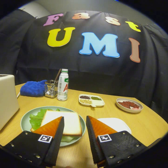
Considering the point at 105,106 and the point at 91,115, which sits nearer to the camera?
the point at 91,115

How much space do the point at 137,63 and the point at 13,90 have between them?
35.62 inches

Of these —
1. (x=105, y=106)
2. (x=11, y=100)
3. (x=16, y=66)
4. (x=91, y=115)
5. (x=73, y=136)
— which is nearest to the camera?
(x=73, y=136)

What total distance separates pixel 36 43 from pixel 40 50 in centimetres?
15.2

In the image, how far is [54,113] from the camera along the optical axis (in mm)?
190

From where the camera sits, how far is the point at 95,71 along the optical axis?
0.63 meters

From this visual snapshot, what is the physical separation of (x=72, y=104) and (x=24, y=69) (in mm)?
773

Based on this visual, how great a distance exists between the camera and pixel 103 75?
24.88 inches

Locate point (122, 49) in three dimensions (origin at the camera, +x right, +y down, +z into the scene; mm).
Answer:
(360, -360, 573)

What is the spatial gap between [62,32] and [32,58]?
449 millimetres

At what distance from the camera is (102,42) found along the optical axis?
22.66 inches

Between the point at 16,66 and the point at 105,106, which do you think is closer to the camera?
the point at 105,106

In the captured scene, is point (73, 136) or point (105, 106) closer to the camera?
point (73, 136)

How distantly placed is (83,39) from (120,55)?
0.37 meters

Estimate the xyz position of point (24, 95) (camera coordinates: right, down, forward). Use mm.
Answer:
(-377, 83, 371)

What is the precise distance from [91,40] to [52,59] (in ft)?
1.39

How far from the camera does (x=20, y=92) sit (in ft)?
1.18

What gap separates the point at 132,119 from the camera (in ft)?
0.90

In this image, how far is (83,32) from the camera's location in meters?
0.58

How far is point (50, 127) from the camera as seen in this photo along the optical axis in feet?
0.30

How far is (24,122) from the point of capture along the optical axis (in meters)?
0.15

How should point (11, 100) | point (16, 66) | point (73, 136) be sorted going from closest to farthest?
point (73, 136)
point (11, 100)
point (16, 66)

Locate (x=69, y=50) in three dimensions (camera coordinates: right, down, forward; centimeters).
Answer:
(-12.6, -35.5, 62.1)
